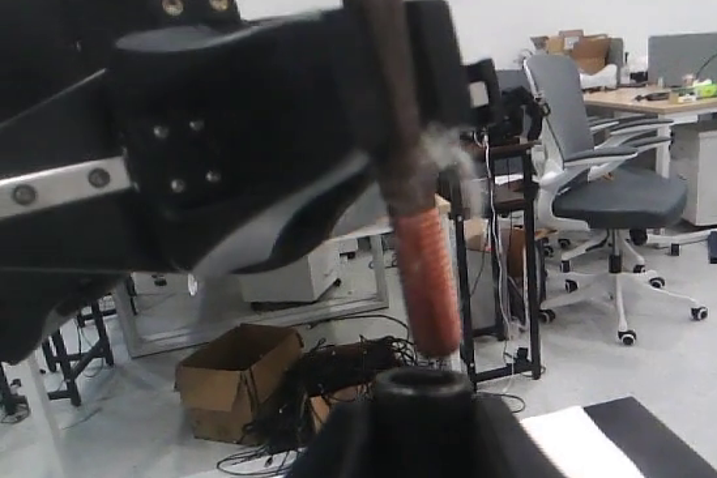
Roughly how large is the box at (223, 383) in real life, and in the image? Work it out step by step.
True size ≈ 42.9 cm
Edges: (193, 433), (260, 325)
Size in the image = √((260 - 193)² + (433 - 325)²) = 127 px
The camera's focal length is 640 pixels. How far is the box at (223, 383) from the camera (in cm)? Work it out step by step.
Distance from the camera = focal length × true size / size in the image = 640 × 42.9 / 127 = 216.2 cm
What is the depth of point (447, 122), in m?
0.112
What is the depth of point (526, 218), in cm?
216.7
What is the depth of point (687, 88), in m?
3.472
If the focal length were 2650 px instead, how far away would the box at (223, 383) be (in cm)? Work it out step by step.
Distance from the camera = focal length × true size / size in the image = 2650 × 42.9 / 127 = 895.2 cm
